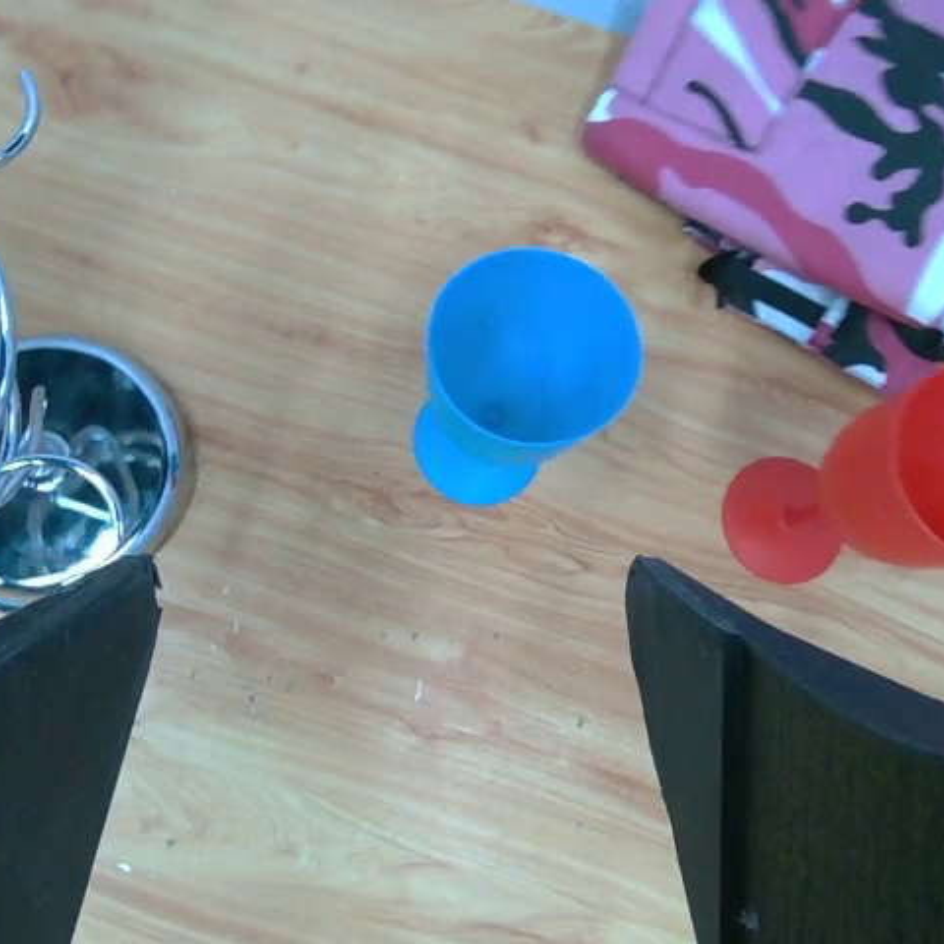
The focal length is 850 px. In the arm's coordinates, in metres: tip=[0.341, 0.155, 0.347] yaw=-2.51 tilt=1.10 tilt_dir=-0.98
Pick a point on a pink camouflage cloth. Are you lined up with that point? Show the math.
Pink camouflage cloth: pixel (868, 138)
Where the gripper would land if lowered vertically: (368, 636)
Error right in the picture ≈ 0.267 m
Error up in the picture ≈ 0.265 m
Picture right, in the arm's axes = (cos(yaw), sin(yaw)) = (cos(-2.51), sin(-2.51)) = (-0.807, -0.590)
Picture up, in the arm's axes = (-sin(yaw), cos(yaw)) = (0.590, -0.807)
Move = error right * picture right + error up * picture up = 0.267 * (-0.807, -0.590) + 0.265 * (0.590, -0.807) = (-0.059, -0.371) m
Goal = tip + move = (0.341, 0.155) + (-0.059, -0.371) = (0.282, -0.216) m
Distance to move = sqrt((-0.059)^2 + (-0.371)^2) = 0.376 m
Lined up (within 0.02 m)? 0.376 >= 0.02, so no
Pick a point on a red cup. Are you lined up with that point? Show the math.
Red cup: pixel (943, 486)
Where the gripper would land if lowered vertically: (368, 636)
Error right in the picture ≈ 0.258 m
Error up in the picture ≈ 0.064 m
Picture right, in the arm's axes = (cos(yaw), sin(yaw)) = (cos(-2.51), sin(-2.51)) = (-0.807, -0.590)
Picture up, in the arm's axes = (-sin(yaw), cos(yaw)) = (0.590, -0.807)
Move = error right * picture right + error up * picture up = 0.258 * (-0.807, -0.590) + 0.064 * (0.590, -0.807) = (-0.170, -0.204) m
Goal = tip + move = (0.341, 0.155) + (-0.170, -0.204) = (0.171, -0.049) m
Distance to move = sqrt((-0.170)^2 + (-0.204)^2) = 0.266 m
Lined up (within 0.02 m)? 0.266 >= 0.02, so no
